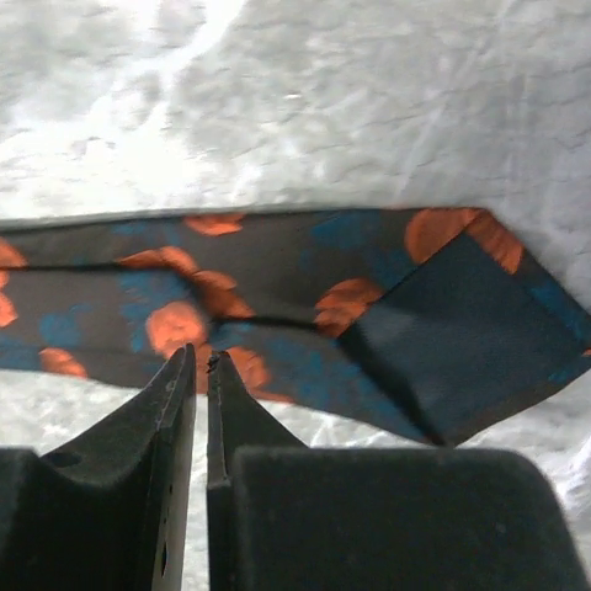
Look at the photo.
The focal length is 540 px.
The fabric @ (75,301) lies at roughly 18.9 centimeters from the camera.
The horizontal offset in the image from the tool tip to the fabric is 4.6 centimeters to the left.
